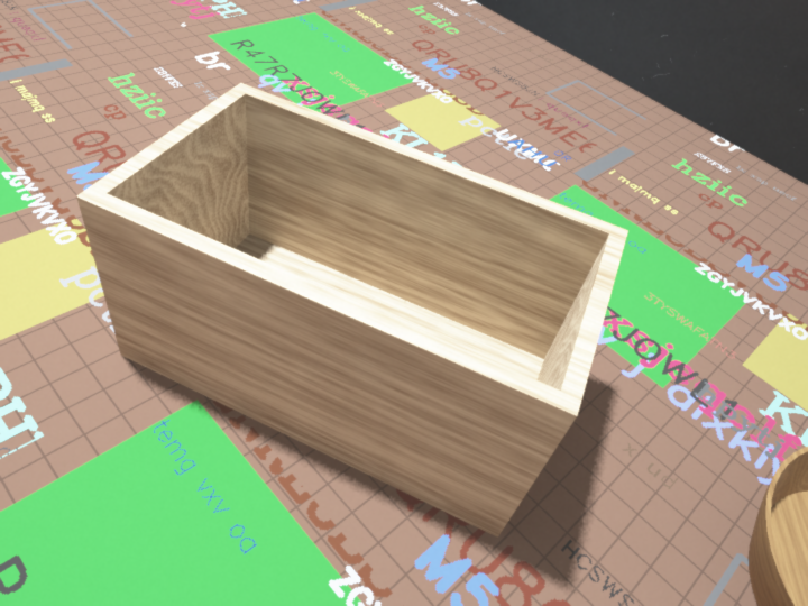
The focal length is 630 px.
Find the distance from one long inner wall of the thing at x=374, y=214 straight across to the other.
Approximately 8.6cm.

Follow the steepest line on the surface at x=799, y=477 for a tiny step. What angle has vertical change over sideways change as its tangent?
Approximately 71°.

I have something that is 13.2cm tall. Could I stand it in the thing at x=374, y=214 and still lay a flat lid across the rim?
No.

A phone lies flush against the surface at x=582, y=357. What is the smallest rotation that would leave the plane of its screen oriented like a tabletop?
Approximately 0°.

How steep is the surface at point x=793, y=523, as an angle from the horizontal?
Approximately 0°.

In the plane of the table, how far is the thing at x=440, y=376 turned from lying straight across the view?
Approximately 23°.

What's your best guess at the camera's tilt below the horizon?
Approximately 46°.

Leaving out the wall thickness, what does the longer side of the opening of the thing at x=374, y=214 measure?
Approximately 16.6cm.

